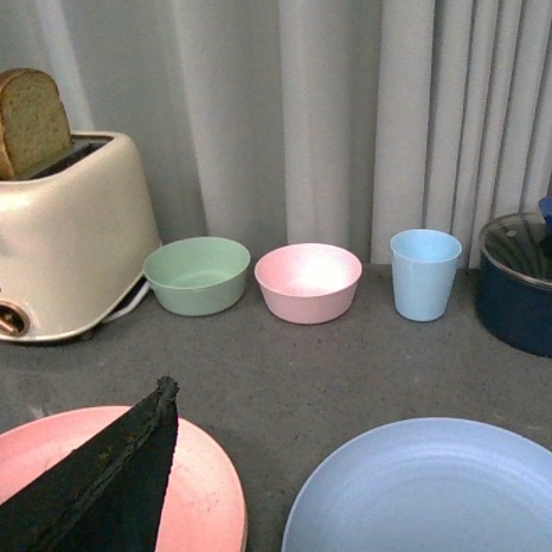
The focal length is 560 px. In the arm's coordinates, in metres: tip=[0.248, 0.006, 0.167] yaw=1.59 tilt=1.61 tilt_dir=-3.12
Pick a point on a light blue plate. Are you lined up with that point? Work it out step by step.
Light blue plate: pixel (462, 526)
Going straight down, the gripper lands: below the image
Gap right in the image: about 0.060 m
Gap up in the image: about 0.182 m
Image right, in the arm's axes = (cos(yaw), sin(yaw)) = (cos(1.59), sin(1.59)) = (-0.019, 1.000)
Image up, in the arm's axes = (-sin(yaw), cos(yaw)) = (-1.000, -0.019)
Move = gap right * image right + gap up * image up = 0.060 * (-0.019, 1.000) + 0.182 * (-1.000, -0.019) = (-0.183, 0.057) m
New position = tip + move = (0.248, 0.006) + (-0.183, 0.057) = (0.065, 0.063) m
Length of the move = sqrt((-0.183)^2 + 0.057^2) = 0.192 m
Lined up (within 0.02 m)? 0.192 >= 0.02, so no
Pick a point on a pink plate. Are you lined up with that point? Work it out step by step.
Pink plate: pixel (207, 504)
Going straight down, the gripper lands: below the image
Gap right in the image: about -0.116 m
Gap up in the image: about 0.184 m
Image right, in the arm's axes = (cos(yaw), sin(yaw)) = (cos(1.59), sin(1.59)) = (-0.019, 1.000)
Image up, in the arm's axes = (-sin(yaw), cos(yaw)) = (-1.000, -0.019)
Move = gap right * image right + gap up * image up = -0.116 * (-0.019, 1.000) + 0.184 * (-1.000, -0.019) = (-0.182, -0.119) m
New position = tip + move = (0.248, 0.006) + (-0.182, -0.119) = (0.066, -0.113) m
Length of the move = sqrt((-0.182)^2 + (-0.119)^2) = 0.217 m
Lined up (within 0.02 m)? 0.217 >= 0.02, so no
